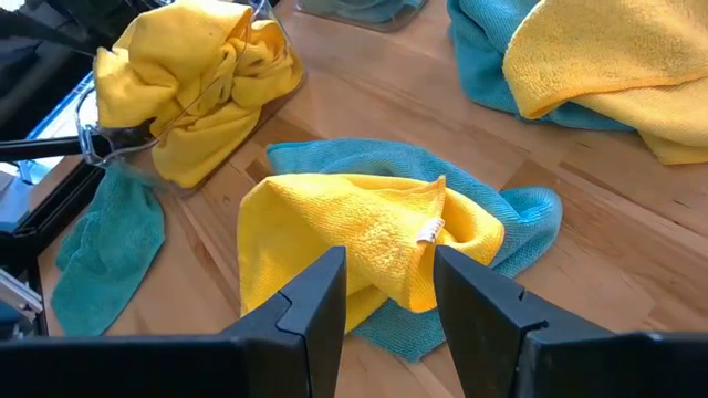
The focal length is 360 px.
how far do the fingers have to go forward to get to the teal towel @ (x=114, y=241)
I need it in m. Still 0.286 meters.
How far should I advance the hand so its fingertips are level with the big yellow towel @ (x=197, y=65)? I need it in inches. 11.8 inches from the fingertips.
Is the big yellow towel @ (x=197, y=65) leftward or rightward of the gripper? Going by the photo, left.
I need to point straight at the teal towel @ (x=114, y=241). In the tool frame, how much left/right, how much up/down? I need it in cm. The sideways and vertical offset from the gripper's axis to the teal towel @ (x=114, y=241) is 30.8 centimeters left and 14.2 centimeters down.
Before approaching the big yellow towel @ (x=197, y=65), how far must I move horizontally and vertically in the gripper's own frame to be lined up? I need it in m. The gripper should go 0.181 meters left and 0.055 meters up.
